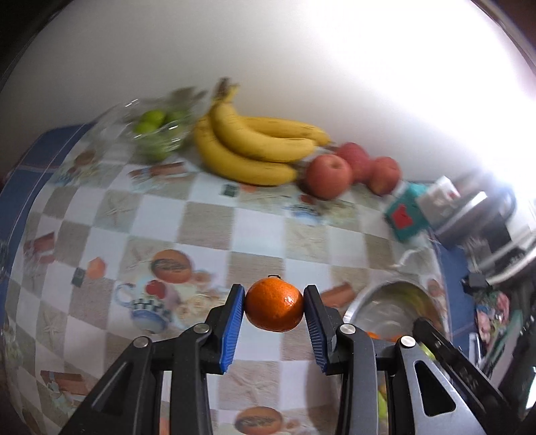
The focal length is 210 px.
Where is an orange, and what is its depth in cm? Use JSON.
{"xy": [274, 304], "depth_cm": 10.4}
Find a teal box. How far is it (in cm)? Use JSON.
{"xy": [404, 216], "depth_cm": 31.0}
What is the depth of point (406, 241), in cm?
33.9
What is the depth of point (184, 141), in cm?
27.9
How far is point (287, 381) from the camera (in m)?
0.185
